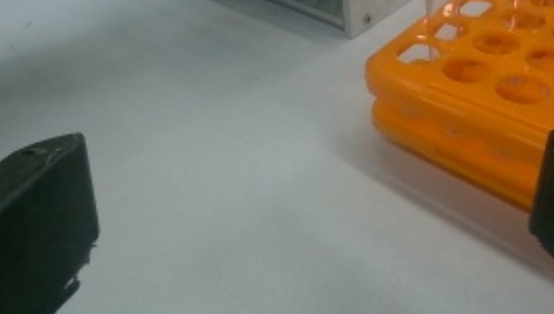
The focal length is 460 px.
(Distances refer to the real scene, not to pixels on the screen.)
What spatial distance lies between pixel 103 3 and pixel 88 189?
0.39 meters

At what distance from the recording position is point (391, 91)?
0.18 m

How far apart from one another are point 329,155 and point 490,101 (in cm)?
8.3

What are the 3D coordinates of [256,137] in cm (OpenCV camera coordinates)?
(-1.1, -1.1, 24.5)

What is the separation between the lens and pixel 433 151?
192 millimetres

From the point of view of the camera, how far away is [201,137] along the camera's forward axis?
0.25 m

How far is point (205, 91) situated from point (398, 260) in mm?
165

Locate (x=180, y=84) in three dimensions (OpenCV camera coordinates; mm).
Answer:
(-63, -47, 297)

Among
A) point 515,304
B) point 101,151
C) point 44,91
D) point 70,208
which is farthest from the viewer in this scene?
point 44,91

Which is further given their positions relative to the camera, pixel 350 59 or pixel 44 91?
pixel 44 91

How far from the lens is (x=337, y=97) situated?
10.15 inches

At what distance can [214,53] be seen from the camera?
1.044ft

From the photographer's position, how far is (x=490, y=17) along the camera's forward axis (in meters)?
0.20

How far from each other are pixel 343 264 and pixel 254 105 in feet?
0.39

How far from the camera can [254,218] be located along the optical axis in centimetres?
20.5

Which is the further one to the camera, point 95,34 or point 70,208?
point 95,34

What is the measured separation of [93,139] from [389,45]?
0.588 feet

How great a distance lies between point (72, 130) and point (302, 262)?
17.8 centimetres

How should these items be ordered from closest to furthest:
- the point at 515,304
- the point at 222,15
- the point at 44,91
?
the point at 515,304, the point at 44,91, the point at 222,15

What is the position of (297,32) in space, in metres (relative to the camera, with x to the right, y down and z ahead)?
(0.015, -0.087, 0.318)

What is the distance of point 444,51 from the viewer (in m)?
0.19

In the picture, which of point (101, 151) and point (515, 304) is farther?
point (101, 151)

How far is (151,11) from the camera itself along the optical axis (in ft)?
1.27
